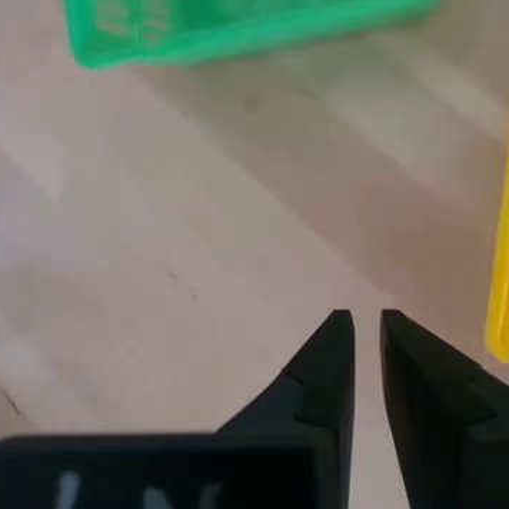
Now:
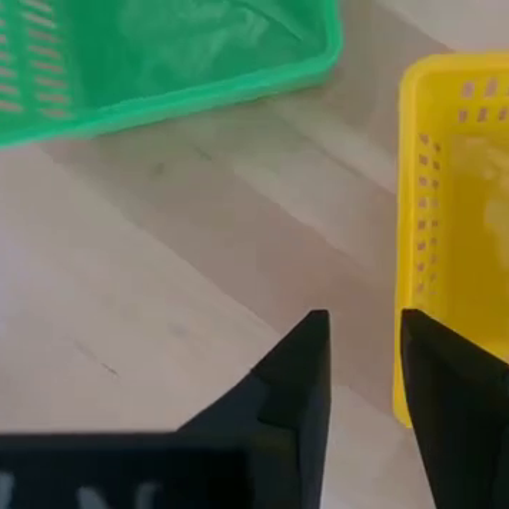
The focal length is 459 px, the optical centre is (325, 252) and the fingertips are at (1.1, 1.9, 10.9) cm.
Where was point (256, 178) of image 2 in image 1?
[351, 114]
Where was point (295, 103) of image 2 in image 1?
[393, 37]
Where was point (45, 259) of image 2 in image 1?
[138, 183]
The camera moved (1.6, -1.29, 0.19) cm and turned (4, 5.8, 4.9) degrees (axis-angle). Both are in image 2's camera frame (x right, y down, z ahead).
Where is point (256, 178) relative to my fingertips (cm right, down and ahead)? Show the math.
Match in image 1: (351, 114)
Lens distortion: small
With the camera's turn undone = (351, 114) rotated by (-4, -5.8, -4.9) degrees = (294, 148)
Shift in x = 294 - 256 = 38 px
Pixels from centre = 294 - 325 = -31 px
Depth = (focal length * move right - pixels from centre * move ahead) / shift = (459 * 1.6 - (-31) * 0.19) / 38 = (734.4 - (-5.89)) / 38 = 740.29 / 38 = 19.5 cm
Right of the camera = (x - centre x) * depth / focal length = (256 - 325) * 19.5 / 459 = -2.9 cm
Down from the camera = (y - centre y) * depth / focal length = (178 - 252) * 19.5 / 459 = -3.1 cm
From the fingertips = (right, down, depth) - fingertips = (-2.9, -3.1, 19.5) - (1.1, 1.9, 10.9) = (-4.0, -5.0, 8.6) cm
Would the fingertips close on that exact spot? no
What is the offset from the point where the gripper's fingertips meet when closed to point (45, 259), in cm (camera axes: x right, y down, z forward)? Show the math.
Match in image 1: (138, 183)
Lens distortion: small, but the point shifts too little to triangulate reliably
Depth: about 22.4 cm
Right of the camera: about -13.9 cm
Down from the camera: about 0.4 cm
From the fingertips = (right, down, depth) - fingertips = (-13.9, 0.4, 22.4) - (1.1, 1.9, 10.9) = (-15.0, -1.5, 11.5) cm
Would the fingertips close on that exact spot? no
